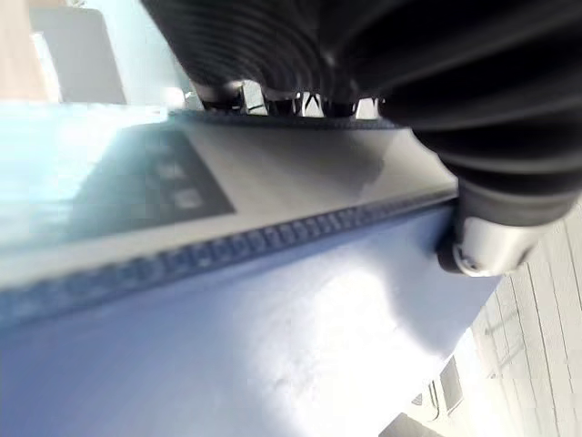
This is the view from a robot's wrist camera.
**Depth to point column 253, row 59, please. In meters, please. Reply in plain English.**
Point column 253, row 59 has a depth from the camera of 0.079 meters.

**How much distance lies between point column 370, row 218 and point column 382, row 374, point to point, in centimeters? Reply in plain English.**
distance from point column 370, row 218 to point column 382, row 374 is roughly 8.2 centimeters

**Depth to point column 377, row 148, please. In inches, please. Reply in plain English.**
Point column 377, row 148 lies at roughly 4.0 inches from the camera.

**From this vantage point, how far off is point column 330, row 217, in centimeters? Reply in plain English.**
The distance from the camera to point column 330, row 217 is 6.5 centimeters.

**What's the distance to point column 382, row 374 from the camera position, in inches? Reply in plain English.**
The distance from the camera to point column 382, row 374 is 4.7 inches.

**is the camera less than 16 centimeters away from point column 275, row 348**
Yes.

